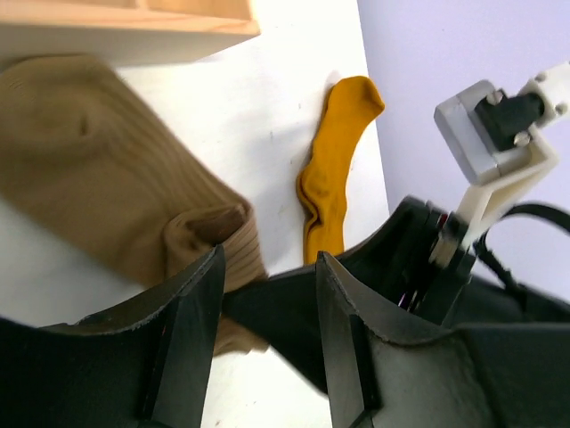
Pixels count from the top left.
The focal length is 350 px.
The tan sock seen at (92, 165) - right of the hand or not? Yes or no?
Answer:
no
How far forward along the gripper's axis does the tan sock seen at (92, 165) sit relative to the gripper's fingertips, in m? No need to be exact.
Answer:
0.03
